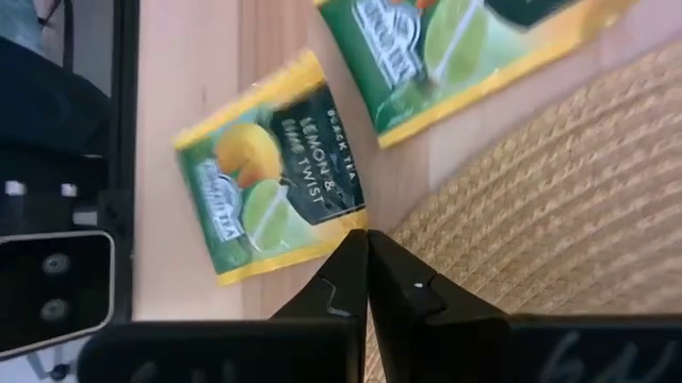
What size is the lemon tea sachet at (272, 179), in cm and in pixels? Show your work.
Actual span ~ 7.0 cm
Edges: (244, 96), (300, 261)
Span in pixels = sqrt((300 - 244)**2 + (261 - 96)**2) = 174 px
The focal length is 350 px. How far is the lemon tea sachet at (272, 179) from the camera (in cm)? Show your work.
Depth = focal length * actual span / span in pixels = 350 * 7.0 / 174 = 14.1 cm
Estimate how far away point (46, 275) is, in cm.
13.5
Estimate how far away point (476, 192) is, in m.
0.10
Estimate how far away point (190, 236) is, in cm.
14.9
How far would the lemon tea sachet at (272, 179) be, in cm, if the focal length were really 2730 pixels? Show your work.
Depth = focal length * actual span / span in pixels = 2730 * 7.0 / 174 = 109.8 cm
